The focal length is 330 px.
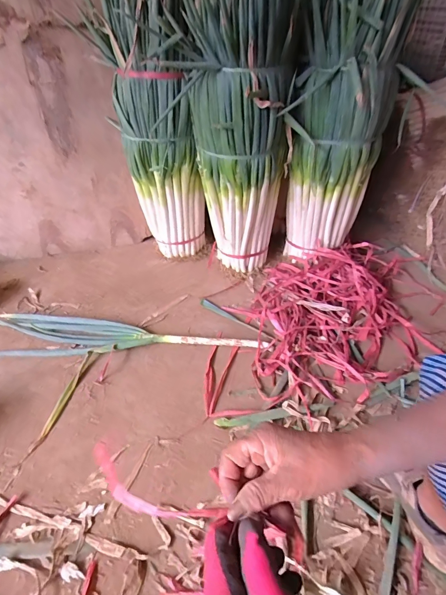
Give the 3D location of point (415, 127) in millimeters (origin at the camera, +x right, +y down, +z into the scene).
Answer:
(721, -640, 1236)

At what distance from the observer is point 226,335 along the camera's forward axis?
1039mm

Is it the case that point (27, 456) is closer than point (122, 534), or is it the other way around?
point (122, 534)

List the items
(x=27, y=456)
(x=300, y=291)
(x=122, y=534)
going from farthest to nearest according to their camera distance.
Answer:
1. (x=300, y=291)
2. (x=27, y=456)
3. (x=122, y=534)

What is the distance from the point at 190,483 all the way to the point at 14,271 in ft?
3.43

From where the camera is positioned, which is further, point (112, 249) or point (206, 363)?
point (112, 249)

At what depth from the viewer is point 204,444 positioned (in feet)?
2.57

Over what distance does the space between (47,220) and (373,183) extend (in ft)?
4.43

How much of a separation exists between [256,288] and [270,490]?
919 mm

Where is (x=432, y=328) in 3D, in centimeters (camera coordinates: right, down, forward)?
(63.4, 9.3, 103.0)

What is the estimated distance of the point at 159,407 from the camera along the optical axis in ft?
2.79

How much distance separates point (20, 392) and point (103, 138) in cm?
90.8

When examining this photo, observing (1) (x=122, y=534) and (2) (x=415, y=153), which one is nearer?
(1) (x=122, y=534)

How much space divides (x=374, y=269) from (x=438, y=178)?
346mm

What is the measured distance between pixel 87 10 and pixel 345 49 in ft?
2.46

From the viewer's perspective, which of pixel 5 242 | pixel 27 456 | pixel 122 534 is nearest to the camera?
pixel 122 534

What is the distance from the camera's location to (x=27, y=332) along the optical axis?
104.4cm

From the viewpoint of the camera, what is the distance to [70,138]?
1.18 m

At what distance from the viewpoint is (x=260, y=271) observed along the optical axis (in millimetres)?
1237

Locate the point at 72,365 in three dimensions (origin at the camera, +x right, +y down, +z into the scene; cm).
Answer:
(-43.3, 19.3, 95.4)

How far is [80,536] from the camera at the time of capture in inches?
25.61

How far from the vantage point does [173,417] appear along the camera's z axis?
830mm

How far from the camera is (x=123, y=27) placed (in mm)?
879
